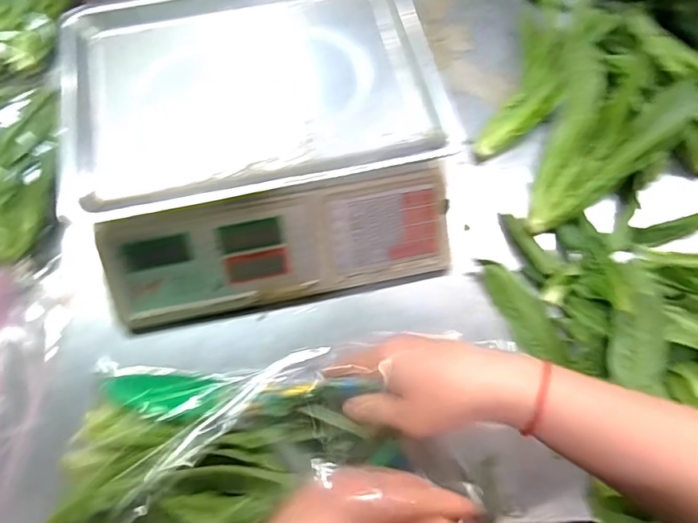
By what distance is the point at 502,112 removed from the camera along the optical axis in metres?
0.565

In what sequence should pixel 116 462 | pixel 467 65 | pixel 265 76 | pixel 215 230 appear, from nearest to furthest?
pixel 116 462
pixel 215 230
pixel 265 76
pixel 467 65

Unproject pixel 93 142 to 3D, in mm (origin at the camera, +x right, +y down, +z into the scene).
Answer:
(-225, -106, 430)

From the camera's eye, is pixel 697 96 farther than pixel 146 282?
Yes

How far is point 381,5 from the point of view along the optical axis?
19.54 inches

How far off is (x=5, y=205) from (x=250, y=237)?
23.7 centimetres

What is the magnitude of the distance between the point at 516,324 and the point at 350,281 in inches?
6.48

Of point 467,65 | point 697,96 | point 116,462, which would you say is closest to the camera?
point 116,462

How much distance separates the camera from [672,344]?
46.0 cm

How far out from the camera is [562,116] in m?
0.565

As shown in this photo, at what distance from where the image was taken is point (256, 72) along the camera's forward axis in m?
0.489

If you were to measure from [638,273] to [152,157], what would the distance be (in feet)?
1.536

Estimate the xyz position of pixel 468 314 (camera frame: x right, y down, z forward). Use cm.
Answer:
(11.7, 5.1, 49.5)

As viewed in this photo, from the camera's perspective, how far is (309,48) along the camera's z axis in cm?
49.7

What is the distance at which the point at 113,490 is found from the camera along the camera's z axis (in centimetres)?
34.8

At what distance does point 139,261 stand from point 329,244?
172mm

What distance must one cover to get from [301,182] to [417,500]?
27.3 cm

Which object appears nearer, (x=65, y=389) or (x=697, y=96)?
(x=65, y=389)

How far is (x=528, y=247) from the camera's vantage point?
0.518 meters

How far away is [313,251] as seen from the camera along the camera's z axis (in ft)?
1.538

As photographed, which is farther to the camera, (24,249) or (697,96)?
(697,96)

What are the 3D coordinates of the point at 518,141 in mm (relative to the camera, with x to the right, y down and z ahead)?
(190, -136, 564)

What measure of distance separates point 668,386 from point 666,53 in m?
0.374
